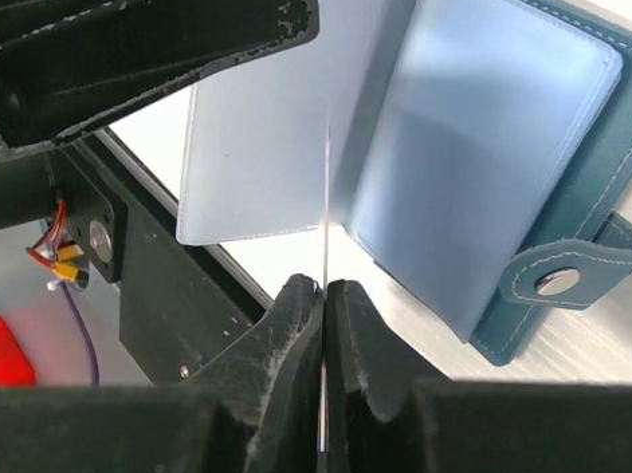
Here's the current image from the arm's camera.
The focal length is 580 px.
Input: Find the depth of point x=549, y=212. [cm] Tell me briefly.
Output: In camera coordinates, point x=549, y=212 has a depth of 15.4cm.
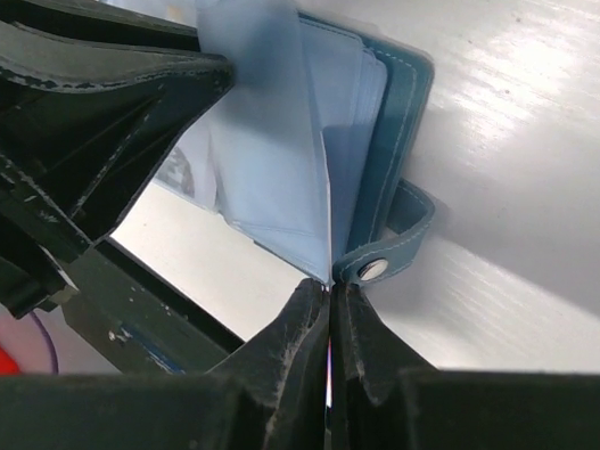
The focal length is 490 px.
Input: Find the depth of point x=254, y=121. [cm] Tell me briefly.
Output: In camera coordinates, point x=254, y=121 has a depth of 19.0cm.
